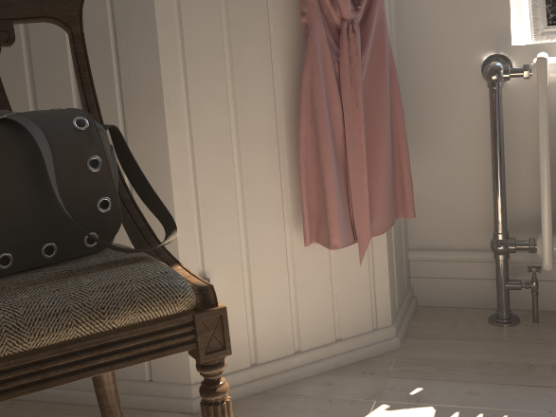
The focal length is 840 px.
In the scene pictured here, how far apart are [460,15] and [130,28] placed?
2.88ft

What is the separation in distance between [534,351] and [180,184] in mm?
916

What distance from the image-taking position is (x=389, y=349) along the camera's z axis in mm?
2029

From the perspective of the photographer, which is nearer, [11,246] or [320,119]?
[11,246]

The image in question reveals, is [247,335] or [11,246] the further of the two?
[247,335]

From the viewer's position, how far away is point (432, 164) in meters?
2.20

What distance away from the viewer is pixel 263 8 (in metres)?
1.74

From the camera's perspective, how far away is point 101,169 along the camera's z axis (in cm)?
126

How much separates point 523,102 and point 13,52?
123 cm

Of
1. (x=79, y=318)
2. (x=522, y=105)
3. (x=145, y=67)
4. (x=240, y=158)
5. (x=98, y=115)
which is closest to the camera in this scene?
(x=79, y=318)

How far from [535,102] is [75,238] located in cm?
129

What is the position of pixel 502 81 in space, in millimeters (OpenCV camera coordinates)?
(545, -306, 1992)

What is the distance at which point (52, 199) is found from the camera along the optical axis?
4.02 feet

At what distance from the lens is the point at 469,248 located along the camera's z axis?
223 cm

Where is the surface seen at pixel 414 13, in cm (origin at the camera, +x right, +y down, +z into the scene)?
(35, -50, 211)

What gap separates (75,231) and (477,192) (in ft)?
4.08

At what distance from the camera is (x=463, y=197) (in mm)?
2198

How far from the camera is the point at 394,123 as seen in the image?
1.93 metres

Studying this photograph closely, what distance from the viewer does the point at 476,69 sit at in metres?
2.10

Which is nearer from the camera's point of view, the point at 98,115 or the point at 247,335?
the point at 98,115

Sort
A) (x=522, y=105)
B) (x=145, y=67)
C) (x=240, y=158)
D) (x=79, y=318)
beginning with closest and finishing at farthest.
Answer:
(x=79, y=318)
(x=145, y=67)
(x=240, y=158)
(x=522, y=105)

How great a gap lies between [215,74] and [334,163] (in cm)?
32

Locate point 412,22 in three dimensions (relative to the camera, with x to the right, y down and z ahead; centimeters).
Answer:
(35, -48, 212)
